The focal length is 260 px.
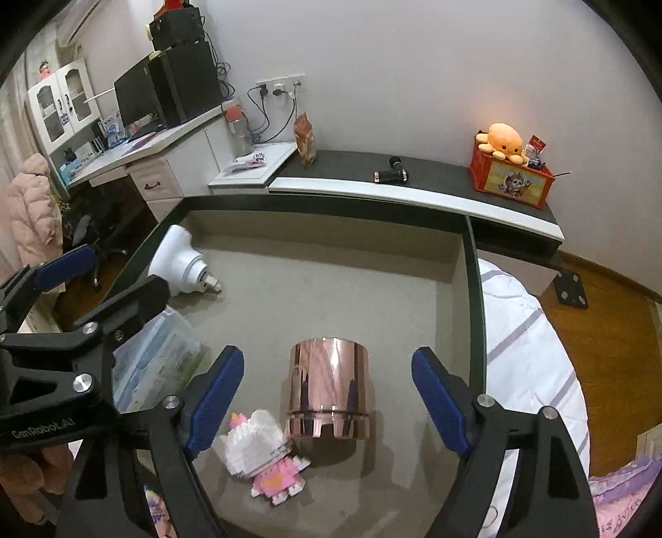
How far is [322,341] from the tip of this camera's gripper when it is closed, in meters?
0.008

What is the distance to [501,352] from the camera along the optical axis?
0.509 feet

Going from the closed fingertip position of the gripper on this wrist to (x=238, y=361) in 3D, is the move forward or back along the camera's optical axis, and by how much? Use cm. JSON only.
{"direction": "back", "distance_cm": 2.8}

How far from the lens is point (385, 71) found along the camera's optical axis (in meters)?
0.730

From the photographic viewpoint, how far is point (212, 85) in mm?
826

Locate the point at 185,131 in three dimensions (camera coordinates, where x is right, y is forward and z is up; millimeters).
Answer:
(-556, 766, 601)

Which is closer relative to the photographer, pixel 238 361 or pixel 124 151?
pixel 238 361

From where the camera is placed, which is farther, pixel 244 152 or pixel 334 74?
pixel 244 152

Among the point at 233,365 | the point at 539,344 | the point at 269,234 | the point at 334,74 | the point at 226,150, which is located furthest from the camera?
the point at 226,150

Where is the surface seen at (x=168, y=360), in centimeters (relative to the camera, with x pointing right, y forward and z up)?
(-10.6, 14.2, -5.2)

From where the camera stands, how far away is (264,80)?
0.874 meters

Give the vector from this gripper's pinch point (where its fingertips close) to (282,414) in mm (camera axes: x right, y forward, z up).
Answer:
(-30, 22, -49)

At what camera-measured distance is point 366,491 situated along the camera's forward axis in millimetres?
114

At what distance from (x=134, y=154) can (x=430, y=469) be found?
1.218 metres

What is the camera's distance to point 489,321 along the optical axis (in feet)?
0.568

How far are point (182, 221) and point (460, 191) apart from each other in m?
0.907

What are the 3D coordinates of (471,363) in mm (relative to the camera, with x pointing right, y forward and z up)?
(79, 118, -44)

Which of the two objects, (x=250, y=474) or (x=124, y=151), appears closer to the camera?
(x=250, y=474)

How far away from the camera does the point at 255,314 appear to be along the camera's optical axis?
7.98 inches

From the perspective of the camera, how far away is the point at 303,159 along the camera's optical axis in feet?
3.285

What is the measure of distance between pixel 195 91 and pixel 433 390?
4.125 ft

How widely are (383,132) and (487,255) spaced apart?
0.673 metres

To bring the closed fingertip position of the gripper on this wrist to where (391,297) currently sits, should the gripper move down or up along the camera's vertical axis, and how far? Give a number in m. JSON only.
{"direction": "up", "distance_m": 0.025}

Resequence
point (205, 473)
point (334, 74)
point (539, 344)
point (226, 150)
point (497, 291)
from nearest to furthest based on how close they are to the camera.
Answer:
point (205, 473)
point (539, 344)
point (497, 291)
point (334, 74)
point (226, 150)

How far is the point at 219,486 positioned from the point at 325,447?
0.080 m

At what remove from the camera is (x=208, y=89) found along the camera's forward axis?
817mm

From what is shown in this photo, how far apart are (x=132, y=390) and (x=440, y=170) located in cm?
113.4
